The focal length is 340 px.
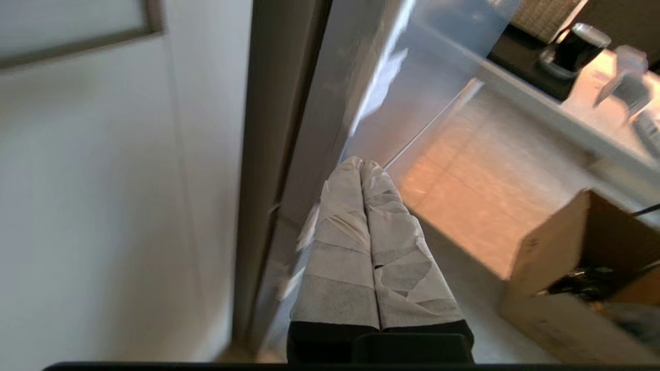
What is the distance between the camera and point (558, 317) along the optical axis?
112.4 cm

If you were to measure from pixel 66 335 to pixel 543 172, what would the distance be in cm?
216.6

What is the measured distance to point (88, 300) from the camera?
26.2 cm

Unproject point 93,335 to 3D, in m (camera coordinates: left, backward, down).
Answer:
(0.210, -0.300, 0.130)

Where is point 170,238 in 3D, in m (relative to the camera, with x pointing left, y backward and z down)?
(0.147, -0.314, 0.046)

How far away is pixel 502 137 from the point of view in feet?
6.550

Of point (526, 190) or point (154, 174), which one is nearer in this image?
point (154, 174)

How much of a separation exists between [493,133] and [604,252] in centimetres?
88.7

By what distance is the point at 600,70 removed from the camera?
902 mm

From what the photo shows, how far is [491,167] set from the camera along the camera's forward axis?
5.973 ft

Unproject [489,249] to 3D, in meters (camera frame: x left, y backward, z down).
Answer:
(-0.717, -1.492, 0.264)

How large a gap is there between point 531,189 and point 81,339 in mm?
1986

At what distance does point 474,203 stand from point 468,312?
561mm

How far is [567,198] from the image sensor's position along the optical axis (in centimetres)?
180.6

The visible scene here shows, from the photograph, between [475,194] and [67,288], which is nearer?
[67,288]

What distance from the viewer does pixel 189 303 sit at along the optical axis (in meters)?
0.451

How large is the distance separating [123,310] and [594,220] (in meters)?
1.625

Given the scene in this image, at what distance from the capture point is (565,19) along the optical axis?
2.740ft

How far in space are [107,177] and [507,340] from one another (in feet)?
4.738

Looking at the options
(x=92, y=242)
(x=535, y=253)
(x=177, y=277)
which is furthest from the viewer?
(x=535, y=253)

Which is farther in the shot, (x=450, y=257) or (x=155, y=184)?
(x=450, y=257)

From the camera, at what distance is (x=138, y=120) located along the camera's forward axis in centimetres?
20.1

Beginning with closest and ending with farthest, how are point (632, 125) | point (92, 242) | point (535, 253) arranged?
point (92, 242) < point (632, 125) < point (535, 253)
